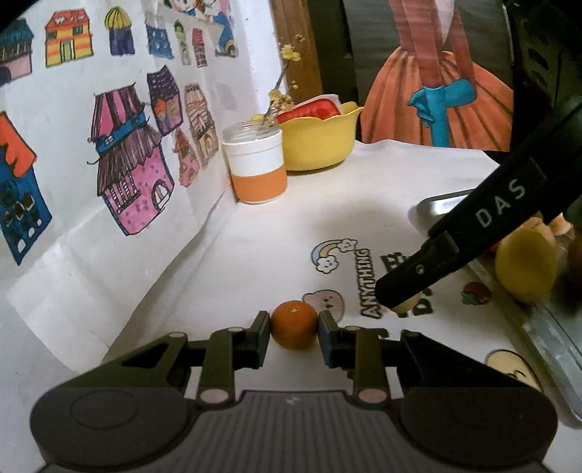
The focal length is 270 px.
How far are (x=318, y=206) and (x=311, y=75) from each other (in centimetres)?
35.8

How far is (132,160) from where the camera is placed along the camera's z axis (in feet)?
0.558

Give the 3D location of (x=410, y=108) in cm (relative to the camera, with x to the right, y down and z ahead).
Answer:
(36.1, -44.3, 69.1)

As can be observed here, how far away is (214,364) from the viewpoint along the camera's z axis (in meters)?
0.077

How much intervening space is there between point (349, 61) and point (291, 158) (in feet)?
1.588

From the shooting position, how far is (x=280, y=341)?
6.22 inches

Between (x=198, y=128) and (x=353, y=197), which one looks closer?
(x=198, y=128)

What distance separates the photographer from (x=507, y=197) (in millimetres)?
61

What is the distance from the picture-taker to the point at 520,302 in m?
0.151

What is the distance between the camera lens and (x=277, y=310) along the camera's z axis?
0.537ft

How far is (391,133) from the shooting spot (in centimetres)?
74.8

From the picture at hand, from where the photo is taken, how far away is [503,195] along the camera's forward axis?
0.204 ft

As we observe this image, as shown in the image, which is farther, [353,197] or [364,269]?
[353,197]

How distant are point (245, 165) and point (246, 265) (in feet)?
0.489

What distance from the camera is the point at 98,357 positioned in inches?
4.65

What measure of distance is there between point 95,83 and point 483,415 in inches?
9.67

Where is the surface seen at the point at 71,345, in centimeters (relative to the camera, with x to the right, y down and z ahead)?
(-12.5, 5.2, 10.6)

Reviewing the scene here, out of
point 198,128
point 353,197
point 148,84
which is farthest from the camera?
point 353,197

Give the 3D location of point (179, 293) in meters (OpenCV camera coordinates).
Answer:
(-0.105, 0.037, 0.232)

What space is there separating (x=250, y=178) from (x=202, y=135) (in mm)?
92

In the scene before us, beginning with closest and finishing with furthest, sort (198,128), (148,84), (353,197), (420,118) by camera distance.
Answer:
(148,84) < (198,128) < (353,197) < (420,118)

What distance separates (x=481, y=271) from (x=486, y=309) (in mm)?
34

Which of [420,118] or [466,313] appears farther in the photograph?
[420,118]
